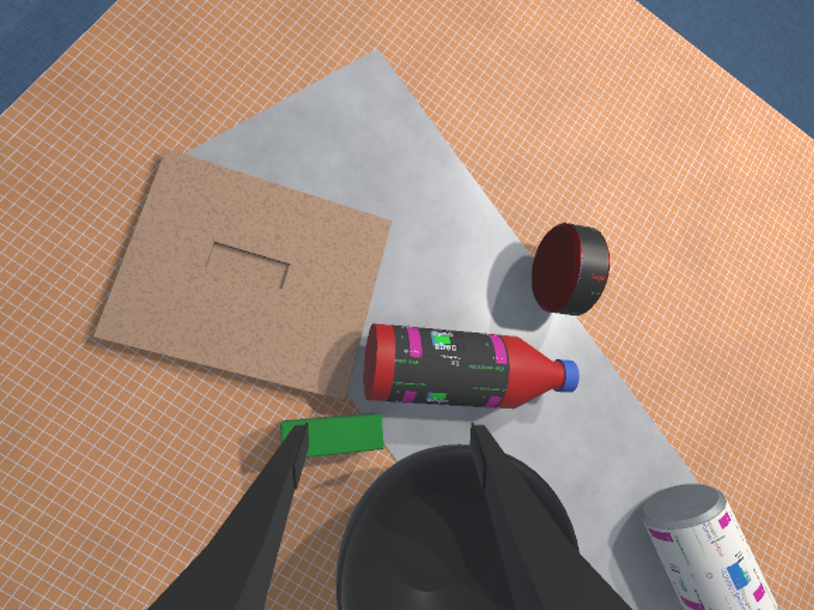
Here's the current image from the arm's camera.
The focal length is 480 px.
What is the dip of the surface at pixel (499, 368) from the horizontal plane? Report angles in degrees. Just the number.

1

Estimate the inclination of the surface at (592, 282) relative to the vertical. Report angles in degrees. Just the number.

61

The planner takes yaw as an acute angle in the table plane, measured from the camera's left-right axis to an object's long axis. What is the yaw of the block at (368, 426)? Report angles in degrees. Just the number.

5

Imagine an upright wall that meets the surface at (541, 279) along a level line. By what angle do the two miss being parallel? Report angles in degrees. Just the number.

0

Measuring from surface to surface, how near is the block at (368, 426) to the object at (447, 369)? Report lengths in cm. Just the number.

1

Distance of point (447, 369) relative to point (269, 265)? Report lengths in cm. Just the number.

18

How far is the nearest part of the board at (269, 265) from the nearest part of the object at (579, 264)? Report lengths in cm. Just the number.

15

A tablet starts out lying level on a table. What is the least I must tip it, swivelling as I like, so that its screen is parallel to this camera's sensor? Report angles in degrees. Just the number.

17

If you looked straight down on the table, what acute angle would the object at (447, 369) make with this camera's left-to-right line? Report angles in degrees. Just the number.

3

